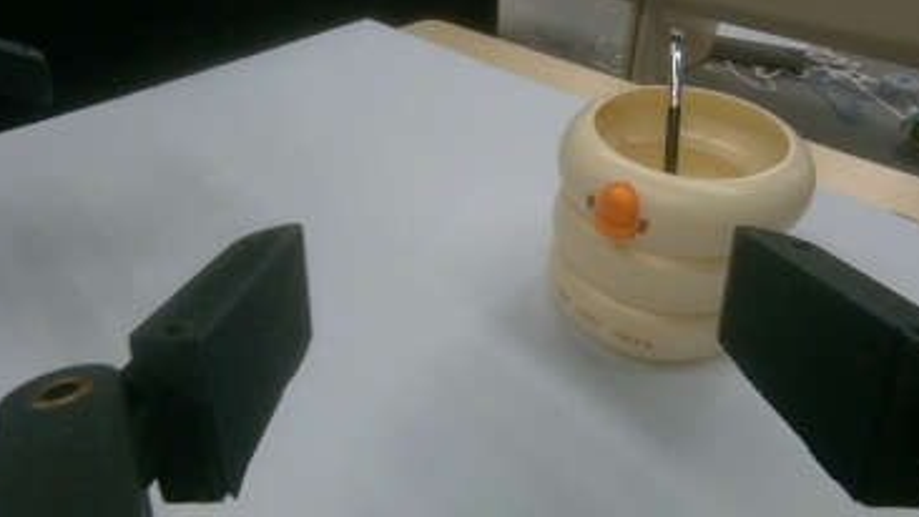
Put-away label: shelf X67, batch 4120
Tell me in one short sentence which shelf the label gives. The label gives shelf X67.
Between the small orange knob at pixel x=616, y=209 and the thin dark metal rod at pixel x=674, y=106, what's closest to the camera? small orange knob
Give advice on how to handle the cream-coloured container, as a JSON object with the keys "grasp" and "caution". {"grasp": "Hold it gently around the outer sides", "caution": "Keep it upright so that nothing inside tips out"}
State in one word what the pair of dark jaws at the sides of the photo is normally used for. Gripping
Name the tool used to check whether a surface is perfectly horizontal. A spirit level
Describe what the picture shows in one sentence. A cream, ring-shaped container with an orange beak-like bump and a thin rod standing in it sits on a white surface between two dark gripper jaws.
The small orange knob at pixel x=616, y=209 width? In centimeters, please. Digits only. 1.6
